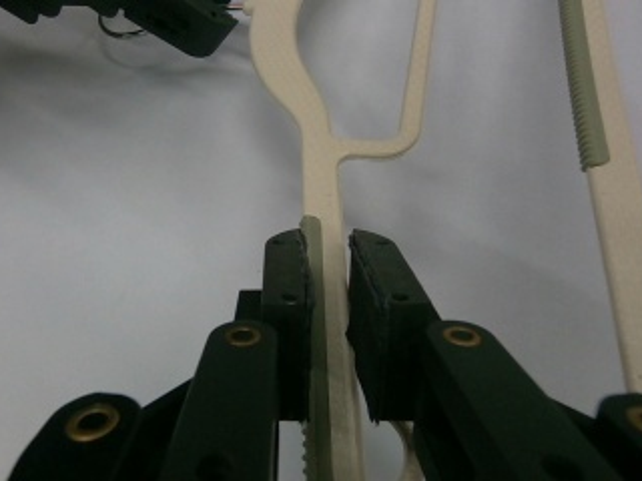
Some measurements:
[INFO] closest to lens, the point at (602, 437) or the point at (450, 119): point at (602, 437)
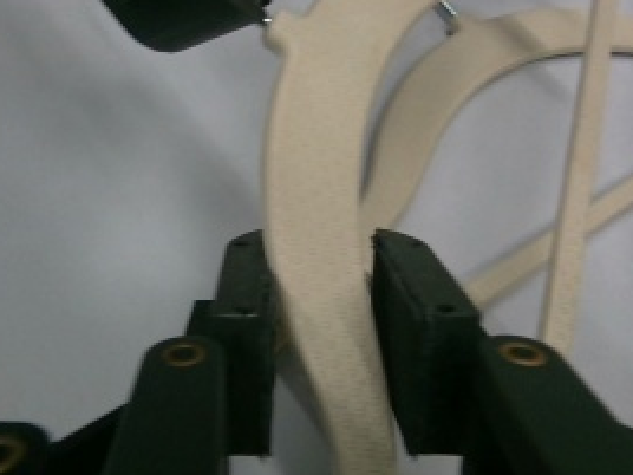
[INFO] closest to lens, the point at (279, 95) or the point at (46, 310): point at (279, 95)
